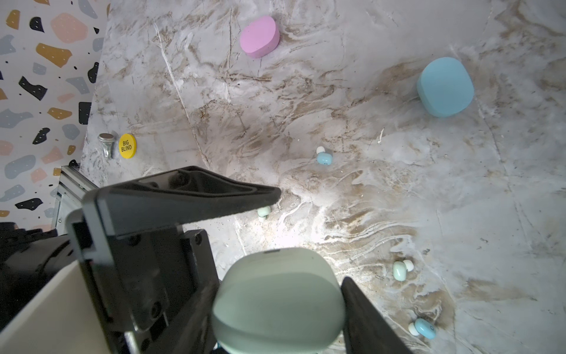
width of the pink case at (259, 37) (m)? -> 0.060
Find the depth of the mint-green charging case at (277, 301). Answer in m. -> 0.082
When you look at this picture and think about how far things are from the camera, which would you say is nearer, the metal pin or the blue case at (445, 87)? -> blue case
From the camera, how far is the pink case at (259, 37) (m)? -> 0.288
